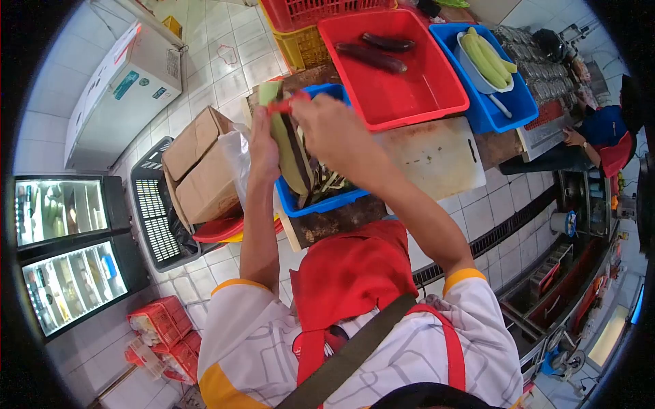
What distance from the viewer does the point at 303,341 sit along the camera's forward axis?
19.6cm

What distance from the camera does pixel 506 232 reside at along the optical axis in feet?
4.769

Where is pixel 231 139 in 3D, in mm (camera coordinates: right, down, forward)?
(-260, -169, 471)

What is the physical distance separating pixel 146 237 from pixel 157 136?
1.375m

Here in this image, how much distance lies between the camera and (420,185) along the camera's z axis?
0.557m

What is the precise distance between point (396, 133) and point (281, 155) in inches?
14.26

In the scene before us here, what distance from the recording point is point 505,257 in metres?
1.442

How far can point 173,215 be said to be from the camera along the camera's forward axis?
1003 millimetres

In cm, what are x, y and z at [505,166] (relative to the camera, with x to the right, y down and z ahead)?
(151.5, -34.1, 137.1)

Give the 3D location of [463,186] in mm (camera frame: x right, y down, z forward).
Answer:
(396, -59, 553)

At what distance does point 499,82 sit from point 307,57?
66.8 cm

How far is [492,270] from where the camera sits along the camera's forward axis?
1.460 m

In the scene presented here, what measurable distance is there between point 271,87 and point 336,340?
343mm

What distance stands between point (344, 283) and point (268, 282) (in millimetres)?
169

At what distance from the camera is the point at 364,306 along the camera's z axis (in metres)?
0.242

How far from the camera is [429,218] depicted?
0.261 m

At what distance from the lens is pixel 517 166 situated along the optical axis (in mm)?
1330
